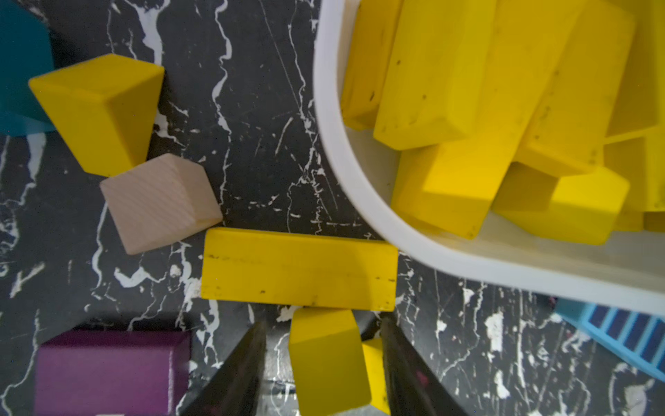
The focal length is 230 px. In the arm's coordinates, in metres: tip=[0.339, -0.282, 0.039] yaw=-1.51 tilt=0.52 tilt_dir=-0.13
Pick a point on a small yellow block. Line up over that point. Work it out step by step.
Small yellow block: pixel (328, 361)
Spot straight below the gripper: (325, 334)
Offset right in the image ~ 0.000 m
Offset up in the image ~ -0.004 m
Image right, in the arm's axes = (cos(yaw), sin(yaw)) = (cos(-1.51), sin(-1.51)) = (0.061, -0.998)
Image up, in the arm's axes = (-sin(yaw), cos(yaw)) = (0.998, 0.061)
Move = offset right * image right + offset up * image up = 0.000 * (0.061, -0.998) + (-0.004) * (0.998, 0.061) = (-0.004, 0.000) m
Goal = tip + move = (0.339, -0.282) + (-0.004, 0.000) = (0.335, -0.282) m
Distance to move = sqrt((-0.004)**2 + 0.000**2) = 0.004 m
Already lined up (within 0.02 m)? 0.004 < 0.02, so yes
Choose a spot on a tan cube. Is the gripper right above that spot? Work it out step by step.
Tan cube: pixel (157, 201)
Spot straight below the gripper: (325, 334)
Offset right in the image ~ -0.064 m
Offset up in the image ~ 0.051 m
Image right, in the arm's axes = (cos(yaw), sin(yaw)) = (cos(-1.51), sin(-1.51)) = (0.061, -0.998)
Image up, in the arm's axes = (-sin(yaw), cos(yaw)) = (0.998, 0.061)
Move = offset right * image right + offset up * image up = -0.064 * (0.061, -0.998) + 0.051 * (0.998, 0.061) = (0.047, 0.067) m
Goal = tip + move = (0.339, -0.282) + (0.047, 0.067) = (0.386, -0.215) m
Distance to move = sqrt(0.047**2 + 0.067**2) = 0.082 m
Lined up (within 0.02 m)? 0.082 >= 0.02, so no
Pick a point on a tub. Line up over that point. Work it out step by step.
Tub: pixel (328, 109)
Spot straight below the gripper: (325, 334)
Offset right in the image ~ -0.003 m
Offset up in the image ~ 0.070 m
Image right, in the arm's axes = (cos(yaw), sin(yaw)) = (cos(-1.51), sin(-1.51)) = (0.061, -0.998)
Image up, in the arm's axes = (-sin(yaw), cos(yaw)) = (0.998, 0.061)
Move = offset right * image right + offset up * image up = -0.003 * (0.061, -0.998) + 0.070 * (0.998, 0.061) = (0.070, 0.007) m
Goal = tip + move = (0.339, -0.282) + (0.070, 0.007) = (0.409, -0.275) m
Distance to move = sqrt(0.070**2 + 0.007**2) = 0.070 m
Already lined up (within 0.02 m)? 0.070 >= 0.02, so no
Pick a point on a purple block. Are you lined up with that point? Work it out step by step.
Purple block: pixel (108, 371)
Spot straight below the gripper: (325, 334)
Offset right in the image ~ -0.093 m
Offset up in the image ~ -0.017 m
Image right, in the arm's axes = (cos(yaw), sin(yaw)) = (cos(-1.51), sin(-1.51)) = (0.061, -0.998)
Image up, in the arm's axes = (-sin(yaw), cos(yaw)) = (0.998, 0.061)
Move = offset right * image right + offset up * image up = -0.093 * (0.061, -0.998) + (-0.017) * (0.998, 0.061) = (-0.023, 0.092) m
Goal = tip + move = (0.339, -0.282) + (-0.023, 0.092) = (0.316, -0.190) m
Distance to move = sqrt((-0.023)**2 + 0.092**2) = 0.095 m
Lined up (within 0.02 m)? 0.095 >= 0.02, so no
